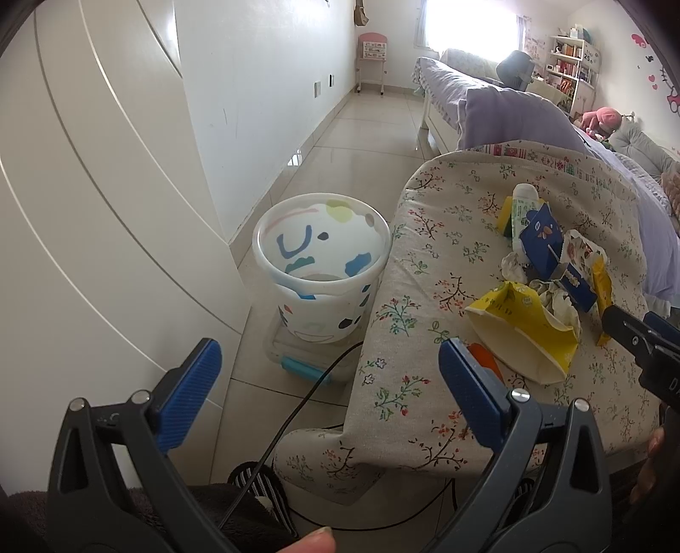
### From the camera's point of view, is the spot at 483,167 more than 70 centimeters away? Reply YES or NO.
NO.

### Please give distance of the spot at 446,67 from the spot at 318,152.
The distance is about 93.3 centimeters.

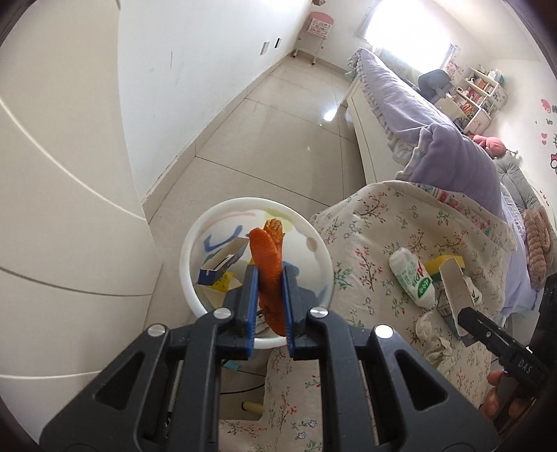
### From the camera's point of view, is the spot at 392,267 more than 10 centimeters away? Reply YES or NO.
YES.

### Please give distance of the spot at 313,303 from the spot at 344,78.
The distance is about 296.1 centimeters.

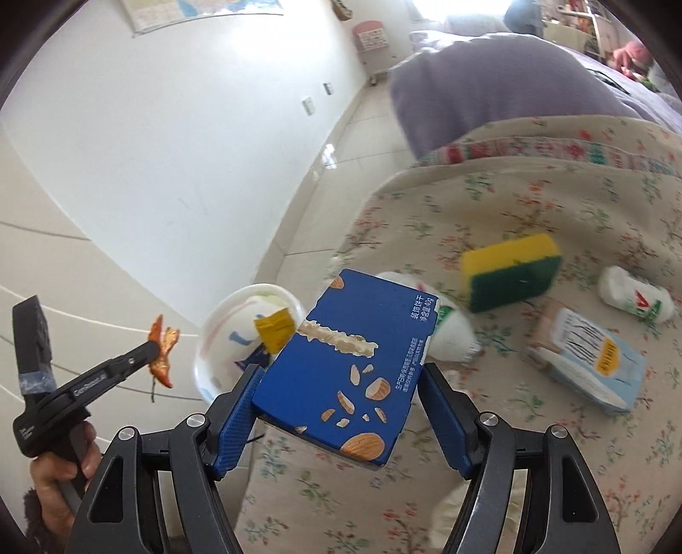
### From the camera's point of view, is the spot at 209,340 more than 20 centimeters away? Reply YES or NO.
YES.

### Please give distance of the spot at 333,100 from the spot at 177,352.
The distance is about 160.3 centimeters.

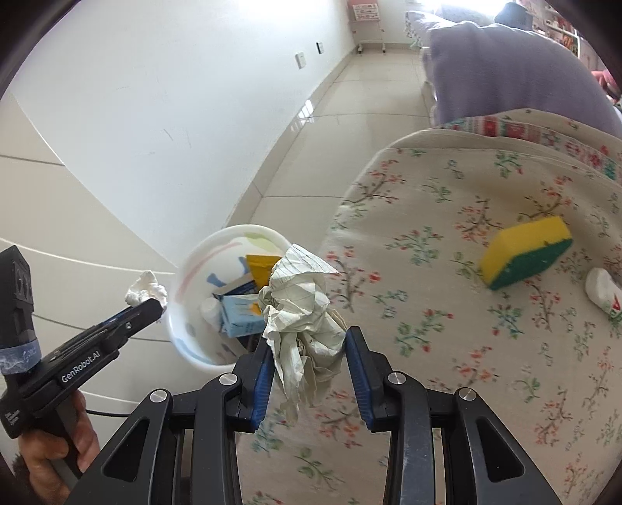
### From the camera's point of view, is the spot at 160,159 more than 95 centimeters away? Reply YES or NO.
NO.

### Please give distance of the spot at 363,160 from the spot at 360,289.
The distance is about 71.2 centimeters.

